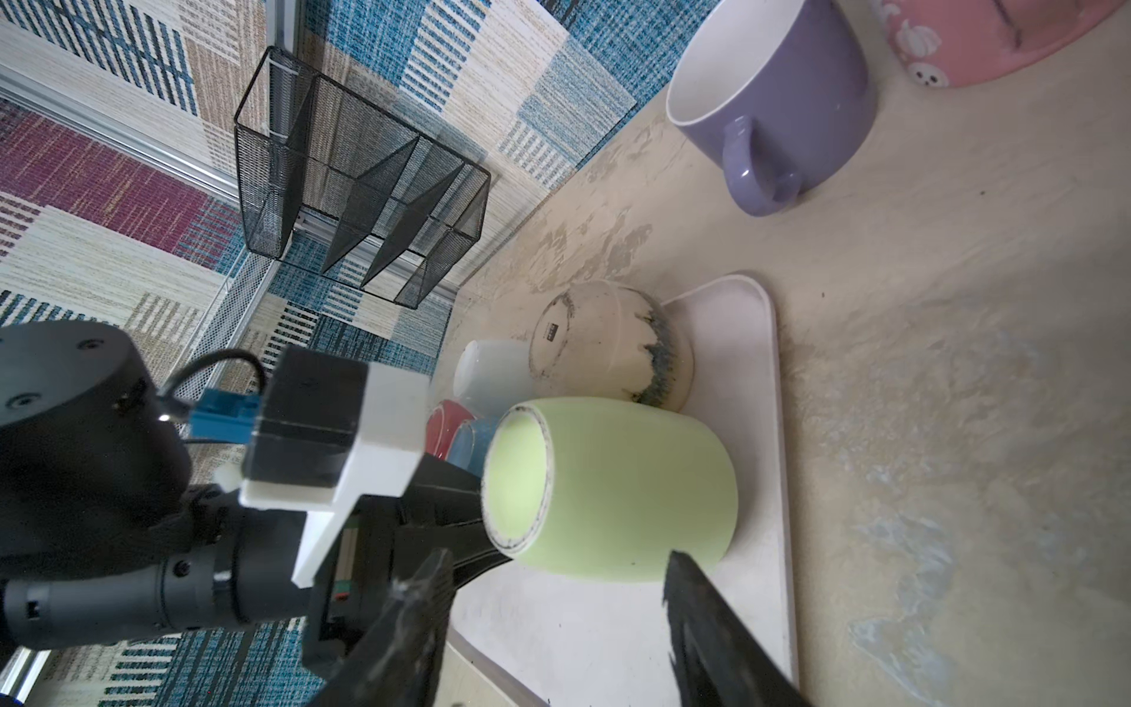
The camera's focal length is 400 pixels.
Which way does the light green mug at pixel column 607, row 477 slide in the picture if it's pulled away from the pink mug at pixel column 960, row 42, right or left?
Answer:
left
If objects were handed over in order from the top of the image to the bottom, which of the pink mug at pixel column 960, row 42 or the light green mug at pixel column 607, row 477 would be handed over first?
Answer:
the pink mug
Does nudging the pink mug at pixel column 960, row 42 toward the left edge of the picture mean closing in on the light green mug at pixel column 607, row 477 sideways?
Answer:
yes
